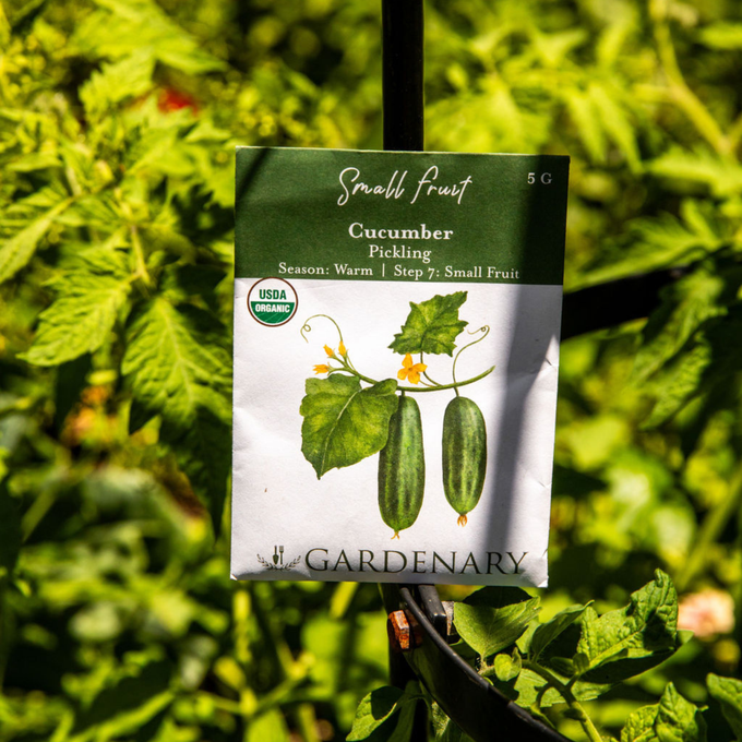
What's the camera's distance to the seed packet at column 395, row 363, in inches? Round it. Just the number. 11
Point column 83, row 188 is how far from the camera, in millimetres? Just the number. 336
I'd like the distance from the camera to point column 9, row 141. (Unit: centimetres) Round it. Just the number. 34
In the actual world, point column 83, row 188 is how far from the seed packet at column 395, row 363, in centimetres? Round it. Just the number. 12
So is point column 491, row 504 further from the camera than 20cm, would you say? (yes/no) Yes
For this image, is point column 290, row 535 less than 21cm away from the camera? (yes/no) No
